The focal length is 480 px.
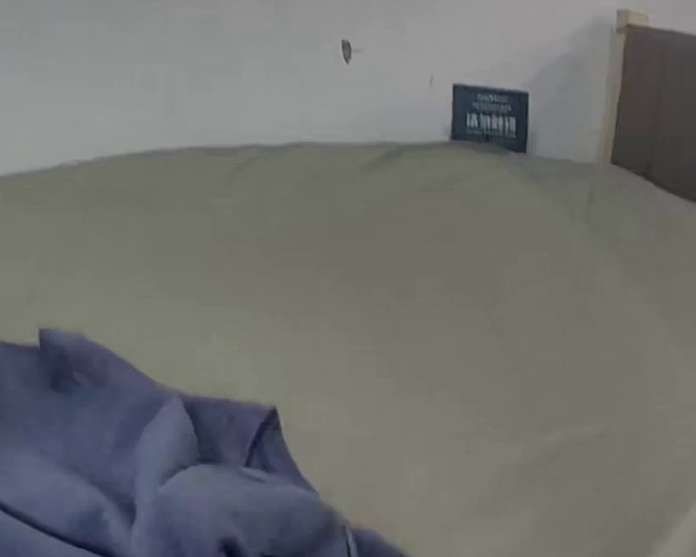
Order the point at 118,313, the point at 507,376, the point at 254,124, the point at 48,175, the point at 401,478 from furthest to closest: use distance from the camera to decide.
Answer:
the point at 254,124 → the point at 48,175 → the point at 118,313 → the point at 507,376 → the point at 401,478

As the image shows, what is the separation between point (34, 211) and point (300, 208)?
15.44 inches

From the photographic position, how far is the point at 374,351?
336 millimetres

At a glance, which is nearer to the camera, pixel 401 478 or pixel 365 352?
pixel 401 478

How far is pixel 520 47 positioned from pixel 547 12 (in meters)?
0.108

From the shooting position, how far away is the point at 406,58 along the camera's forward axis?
93.2cm

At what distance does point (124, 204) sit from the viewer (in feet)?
1.944

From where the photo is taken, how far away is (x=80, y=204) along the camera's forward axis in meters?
0.610

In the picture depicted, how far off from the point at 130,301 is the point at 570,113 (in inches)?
40.42

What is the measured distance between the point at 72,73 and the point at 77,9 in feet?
0.465

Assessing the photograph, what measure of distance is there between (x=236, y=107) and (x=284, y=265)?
62.6 centimetres

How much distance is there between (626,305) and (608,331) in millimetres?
60

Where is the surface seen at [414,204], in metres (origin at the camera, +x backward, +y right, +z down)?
(-0.596, 0.084, -0.091)

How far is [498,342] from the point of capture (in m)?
0.355

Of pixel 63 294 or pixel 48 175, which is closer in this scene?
pixel 63 294

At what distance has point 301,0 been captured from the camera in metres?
0.856

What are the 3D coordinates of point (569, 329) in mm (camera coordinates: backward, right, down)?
(-376, 185, 35)

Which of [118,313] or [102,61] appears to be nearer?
[118,313]

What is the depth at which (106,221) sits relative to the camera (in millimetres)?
541

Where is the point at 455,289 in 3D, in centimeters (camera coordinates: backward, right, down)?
(-41.8, 9.5, 0.8)

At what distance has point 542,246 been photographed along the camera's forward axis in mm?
511

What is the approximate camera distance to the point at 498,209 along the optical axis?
1.972 ft

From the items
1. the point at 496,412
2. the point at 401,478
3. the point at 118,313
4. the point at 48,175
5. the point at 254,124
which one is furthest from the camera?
the point at 254,124
